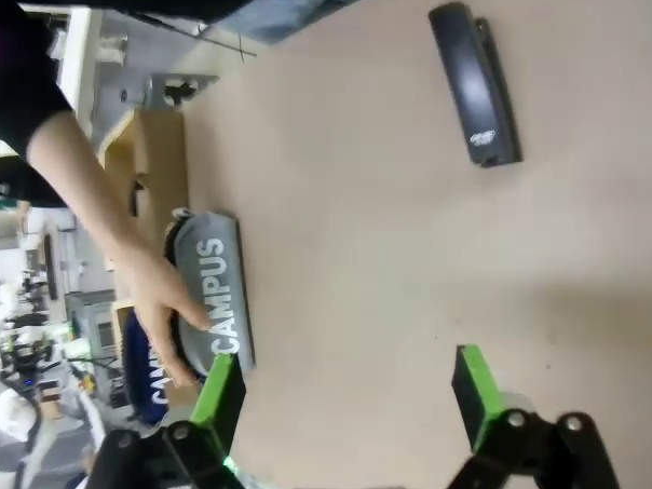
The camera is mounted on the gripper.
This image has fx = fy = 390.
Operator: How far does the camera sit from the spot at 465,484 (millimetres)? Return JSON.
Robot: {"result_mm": 75}
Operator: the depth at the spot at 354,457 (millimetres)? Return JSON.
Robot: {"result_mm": 381}
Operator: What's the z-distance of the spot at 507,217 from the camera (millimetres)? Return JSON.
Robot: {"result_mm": 261}
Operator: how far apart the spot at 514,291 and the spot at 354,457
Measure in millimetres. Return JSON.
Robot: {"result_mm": 255}
